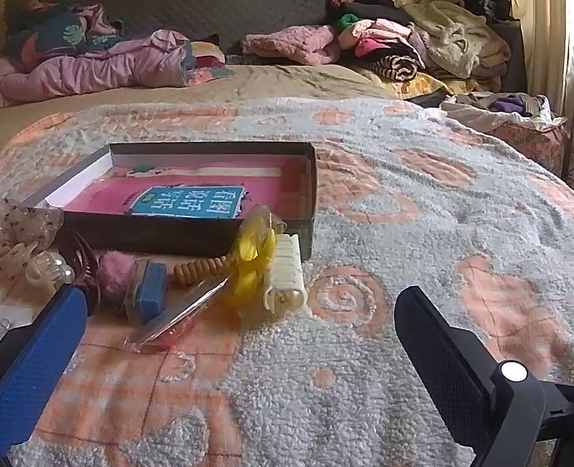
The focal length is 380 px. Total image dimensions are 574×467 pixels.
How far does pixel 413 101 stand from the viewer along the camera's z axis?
5.127 feet

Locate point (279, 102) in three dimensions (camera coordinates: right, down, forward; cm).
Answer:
(-1.4, -31.7, 88.7)

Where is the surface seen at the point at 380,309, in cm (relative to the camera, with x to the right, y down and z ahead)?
(7.0, 5.8, 27.5)

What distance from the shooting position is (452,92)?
1.591 meters

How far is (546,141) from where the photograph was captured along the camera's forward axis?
3.759ft

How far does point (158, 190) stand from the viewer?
44.3cm

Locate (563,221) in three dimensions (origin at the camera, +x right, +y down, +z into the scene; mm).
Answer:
(336, -2, 371)

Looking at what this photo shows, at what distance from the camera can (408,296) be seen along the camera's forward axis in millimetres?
107

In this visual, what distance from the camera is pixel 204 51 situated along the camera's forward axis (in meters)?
1.799

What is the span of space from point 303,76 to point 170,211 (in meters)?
1.133

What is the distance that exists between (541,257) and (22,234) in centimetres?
49.8

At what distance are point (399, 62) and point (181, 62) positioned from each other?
973 mm

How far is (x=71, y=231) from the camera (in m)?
0.311

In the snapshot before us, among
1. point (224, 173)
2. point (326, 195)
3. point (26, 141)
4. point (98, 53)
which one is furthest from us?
point (98, 53)

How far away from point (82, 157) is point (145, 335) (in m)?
0.470

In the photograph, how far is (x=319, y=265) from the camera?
1.049 ft

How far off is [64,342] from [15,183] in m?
0.530

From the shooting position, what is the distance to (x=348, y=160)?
1.763 feet

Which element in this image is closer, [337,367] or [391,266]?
[337,367]

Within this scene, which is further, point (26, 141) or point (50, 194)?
point (26, 141)

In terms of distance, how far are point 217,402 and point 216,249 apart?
0.480 feet

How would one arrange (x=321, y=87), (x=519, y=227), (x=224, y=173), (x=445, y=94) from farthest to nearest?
(x=445, y=94), (x=321, y=87), (x=224, y=173), (x=519, y=227)
